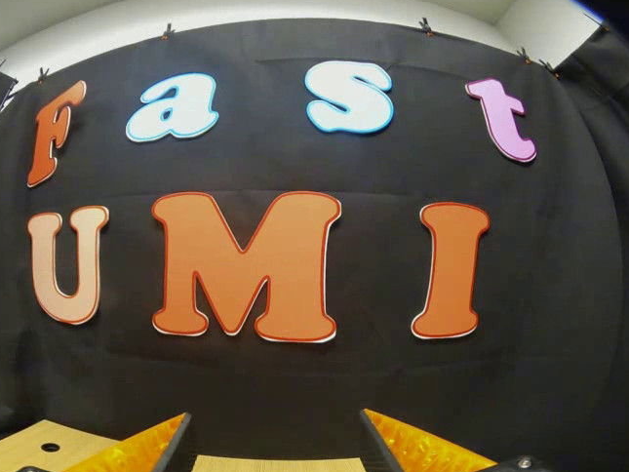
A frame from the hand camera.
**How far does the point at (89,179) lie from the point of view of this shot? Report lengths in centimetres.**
61.9 cm

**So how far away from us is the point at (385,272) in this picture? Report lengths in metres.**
0.579 m

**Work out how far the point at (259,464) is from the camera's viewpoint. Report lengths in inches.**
21.9 in

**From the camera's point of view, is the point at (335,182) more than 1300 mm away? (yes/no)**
no

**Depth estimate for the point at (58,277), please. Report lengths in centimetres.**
59.7 cm

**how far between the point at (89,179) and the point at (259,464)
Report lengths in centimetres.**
87.9 cm

